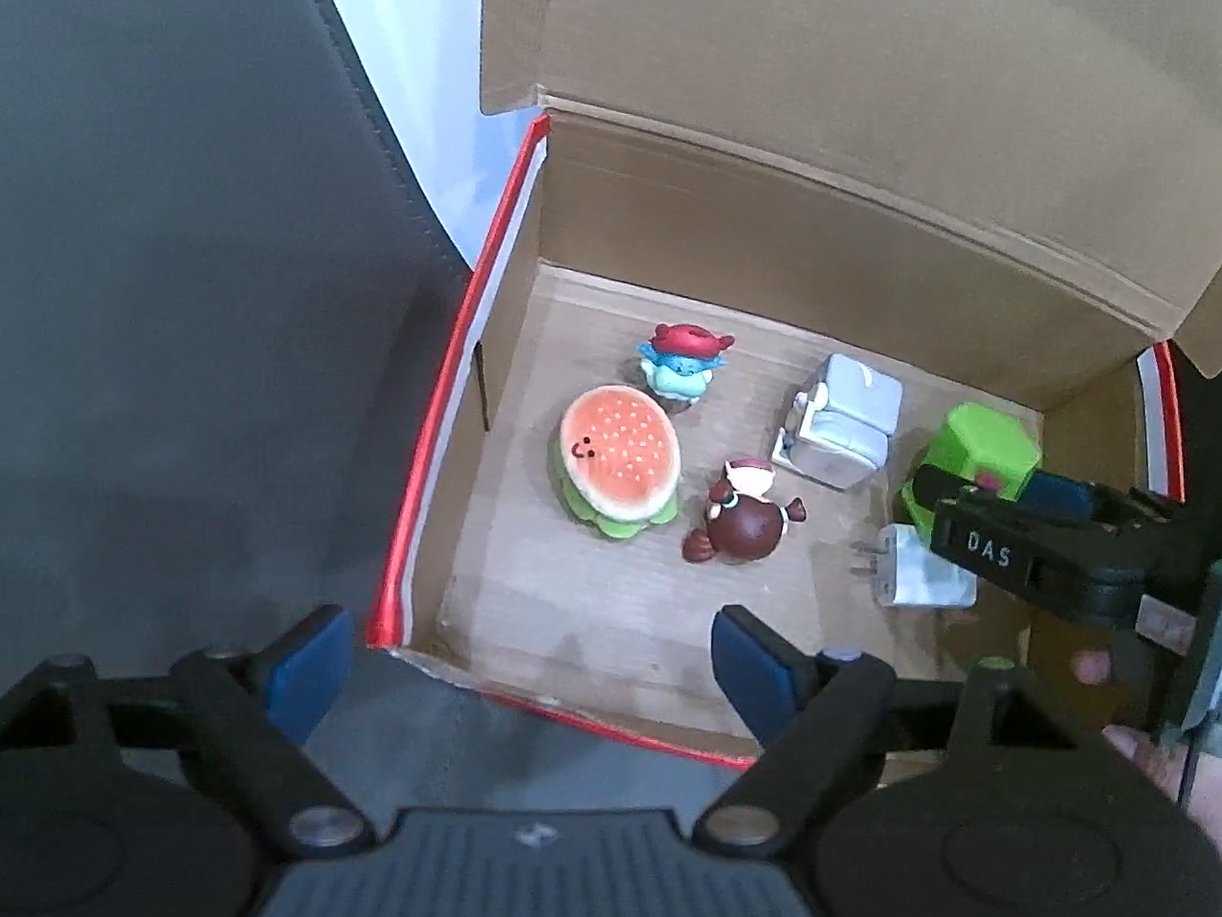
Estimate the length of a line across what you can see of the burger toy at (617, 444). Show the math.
Actual span ≈ 6.1 cm
Opposite edges: (617, 385), (617, 538)
Span in the image = 538 - 385 = 153 px
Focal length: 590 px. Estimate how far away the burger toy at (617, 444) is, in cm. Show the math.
Distance = focal length × actual span / span in the image = 590 × 6.1 / 153 = 23.5 cm
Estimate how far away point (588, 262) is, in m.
0.26
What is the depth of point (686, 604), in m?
0.24
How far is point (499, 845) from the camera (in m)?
0.05
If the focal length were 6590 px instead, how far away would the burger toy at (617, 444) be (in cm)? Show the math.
Distance = focal length × actual span / span in the image = 6590 × 6.1 / 153 = 262.7 cm
